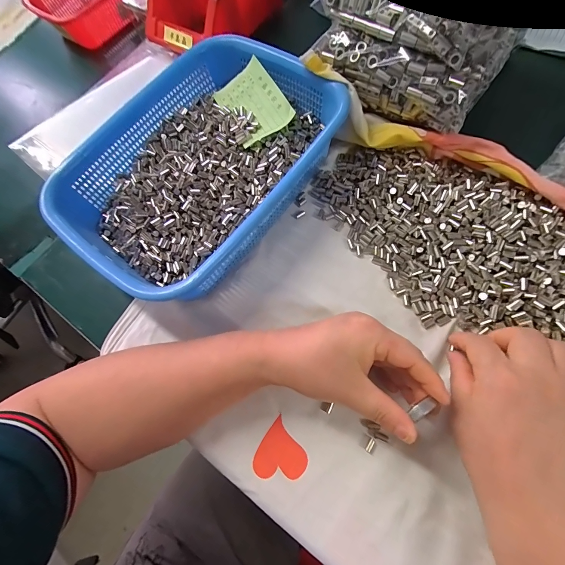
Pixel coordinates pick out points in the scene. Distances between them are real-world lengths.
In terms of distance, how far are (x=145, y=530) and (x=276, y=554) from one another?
0.16m

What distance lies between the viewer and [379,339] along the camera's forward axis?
0.708 feet

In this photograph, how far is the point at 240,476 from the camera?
0.26 m

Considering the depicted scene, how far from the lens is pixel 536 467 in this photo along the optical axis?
189 millimetres

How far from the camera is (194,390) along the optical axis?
0.23m

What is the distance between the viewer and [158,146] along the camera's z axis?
356 mm

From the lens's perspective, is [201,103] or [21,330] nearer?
[201,103]

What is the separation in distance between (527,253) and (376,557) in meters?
0.27

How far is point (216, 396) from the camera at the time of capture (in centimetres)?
23.7

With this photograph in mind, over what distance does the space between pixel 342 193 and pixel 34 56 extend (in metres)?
0.58

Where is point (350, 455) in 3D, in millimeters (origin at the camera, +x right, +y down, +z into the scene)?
(55, 142, 256)

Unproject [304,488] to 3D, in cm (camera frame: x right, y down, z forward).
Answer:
(1.8, 16.5, 25.1)

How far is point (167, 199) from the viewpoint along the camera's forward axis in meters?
0.32

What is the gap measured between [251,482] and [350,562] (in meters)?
0.09

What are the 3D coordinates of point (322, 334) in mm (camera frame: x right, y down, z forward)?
(29, 37, 226)

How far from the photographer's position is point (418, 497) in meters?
0.24

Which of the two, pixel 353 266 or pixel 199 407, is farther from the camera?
pixel 353 266

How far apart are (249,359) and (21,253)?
33.5 cm

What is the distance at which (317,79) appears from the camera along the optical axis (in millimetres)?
316

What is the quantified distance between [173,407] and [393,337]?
16.9 cm

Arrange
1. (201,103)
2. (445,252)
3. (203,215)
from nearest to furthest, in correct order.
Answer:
(445,252)
(203,215)
(201,103)

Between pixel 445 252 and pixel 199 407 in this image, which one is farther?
pixel 445 252

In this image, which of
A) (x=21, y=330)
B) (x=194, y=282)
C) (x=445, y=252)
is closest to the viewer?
(x=194, y=282)
